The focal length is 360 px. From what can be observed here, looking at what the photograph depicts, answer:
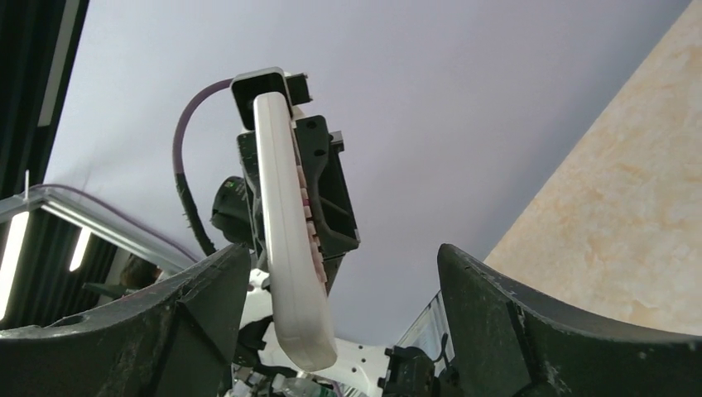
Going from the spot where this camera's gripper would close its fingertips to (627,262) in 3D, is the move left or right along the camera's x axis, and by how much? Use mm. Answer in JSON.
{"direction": "right", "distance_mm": 338}

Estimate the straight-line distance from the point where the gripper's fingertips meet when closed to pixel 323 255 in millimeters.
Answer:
81

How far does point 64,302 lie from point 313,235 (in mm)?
4211

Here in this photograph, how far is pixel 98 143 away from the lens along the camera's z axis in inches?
30.51

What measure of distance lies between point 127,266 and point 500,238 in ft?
12.349

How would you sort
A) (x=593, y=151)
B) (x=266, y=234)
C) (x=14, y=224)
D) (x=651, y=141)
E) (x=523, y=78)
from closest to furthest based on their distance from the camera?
(x=266, y=234) → (x=651, y=141) → (x=593, y=151) → (x=523, y=78) → (x=14, y=224)

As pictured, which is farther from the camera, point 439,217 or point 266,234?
point 439,217

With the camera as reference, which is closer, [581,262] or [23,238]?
[581,262]

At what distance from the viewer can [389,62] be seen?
2.199ft

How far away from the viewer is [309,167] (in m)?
0.223

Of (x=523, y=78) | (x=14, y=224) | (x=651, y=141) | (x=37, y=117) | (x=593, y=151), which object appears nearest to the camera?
(x=651, y=141)

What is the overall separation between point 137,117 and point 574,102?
0.873 metres

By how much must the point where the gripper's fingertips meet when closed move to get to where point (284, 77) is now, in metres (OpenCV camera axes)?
(-0.048, -0.116, 0.127)

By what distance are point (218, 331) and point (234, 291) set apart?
0.056 feet

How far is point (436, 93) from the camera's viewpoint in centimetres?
68.3

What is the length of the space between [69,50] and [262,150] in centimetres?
282.4

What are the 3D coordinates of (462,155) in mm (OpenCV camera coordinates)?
(224, -91, 722)

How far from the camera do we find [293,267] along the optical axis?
4.96 inches

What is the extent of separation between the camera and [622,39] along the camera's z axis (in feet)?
2.048

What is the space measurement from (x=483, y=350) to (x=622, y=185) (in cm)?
53.1

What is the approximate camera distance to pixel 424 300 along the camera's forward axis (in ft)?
2.800

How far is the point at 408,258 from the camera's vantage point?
32.12 inches

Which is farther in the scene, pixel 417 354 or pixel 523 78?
pixel 523 78

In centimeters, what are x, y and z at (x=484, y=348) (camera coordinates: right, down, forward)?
(3.5, 3.9, 9.4)

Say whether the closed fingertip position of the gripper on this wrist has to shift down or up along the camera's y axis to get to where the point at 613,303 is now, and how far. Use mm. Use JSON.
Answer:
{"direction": "down", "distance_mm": 101}

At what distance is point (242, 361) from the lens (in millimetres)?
550

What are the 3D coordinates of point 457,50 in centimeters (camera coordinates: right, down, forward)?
(19.5, -27.6, 65.4)
